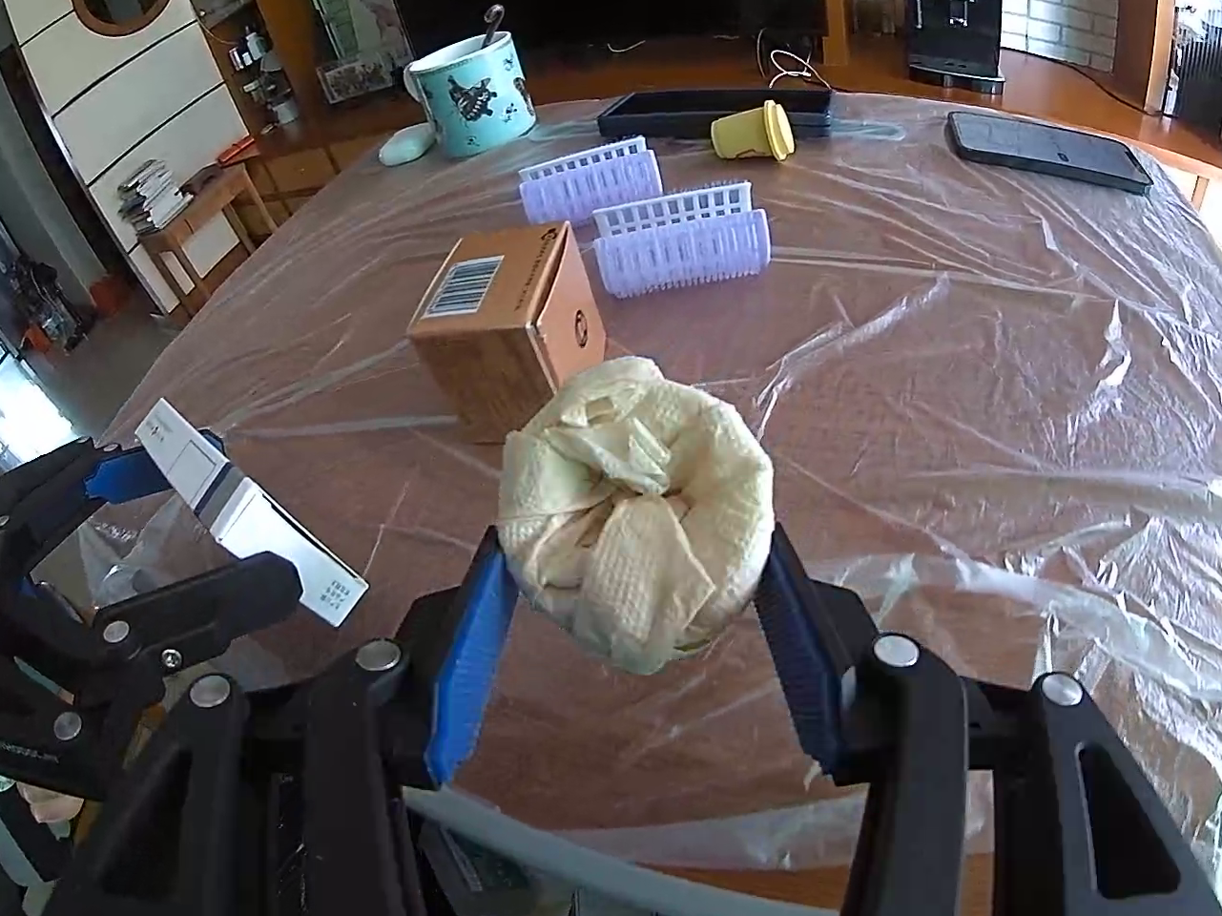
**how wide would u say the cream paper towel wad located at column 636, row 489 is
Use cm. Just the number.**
5.3

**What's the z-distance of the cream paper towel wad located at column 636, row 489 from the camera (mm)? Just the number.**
108

